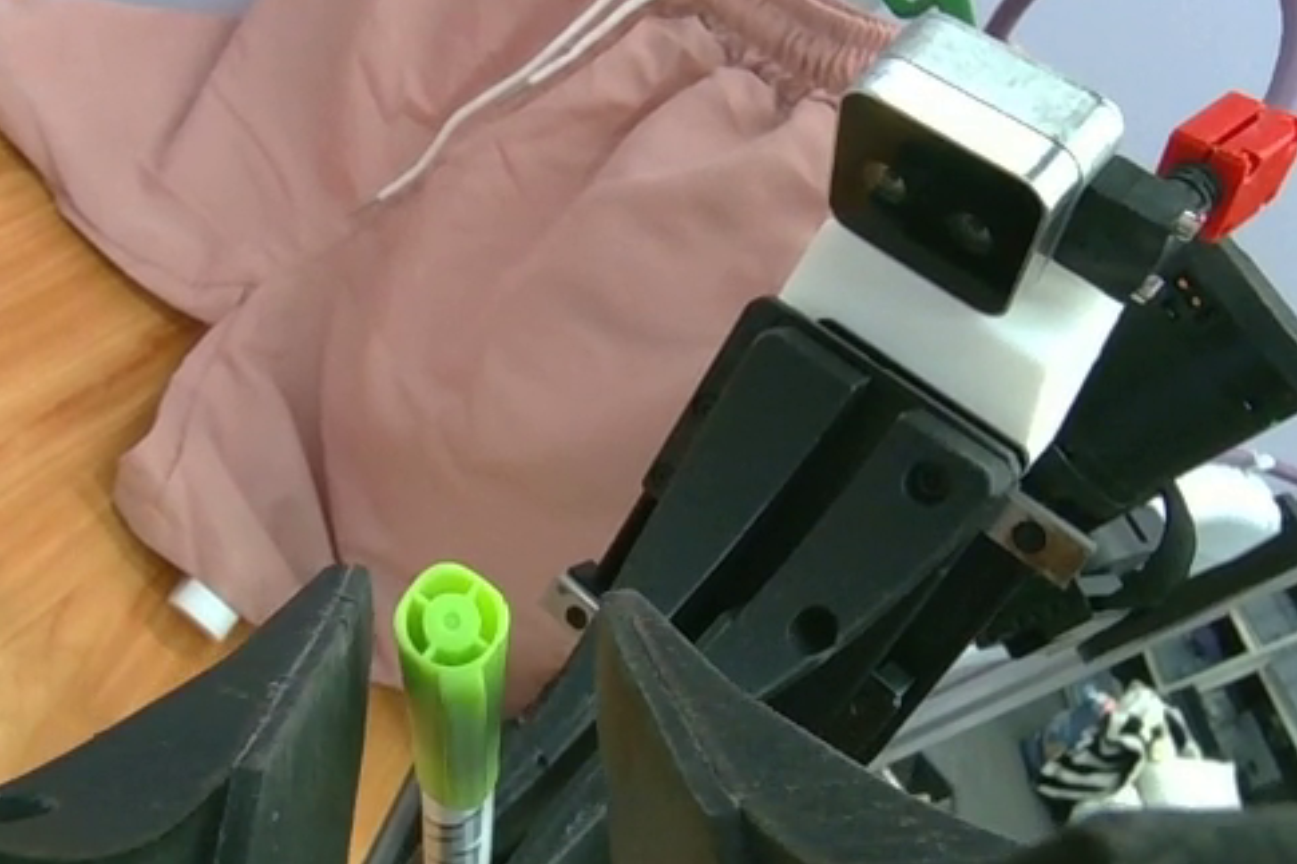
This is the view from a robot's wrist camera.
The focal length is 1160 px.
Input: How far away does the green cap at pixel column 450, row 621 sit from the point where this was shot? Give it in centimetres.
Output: 12.7 cm
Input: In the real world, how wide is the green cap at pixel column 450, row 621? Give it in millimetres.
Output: 11 mm
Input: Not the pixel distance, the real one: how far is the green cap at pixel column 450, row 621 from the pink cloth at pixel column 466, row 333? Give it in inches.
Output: 16.8 in
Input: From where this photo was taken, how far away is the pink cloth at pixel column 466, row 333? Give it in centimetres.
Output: 54.6 cm
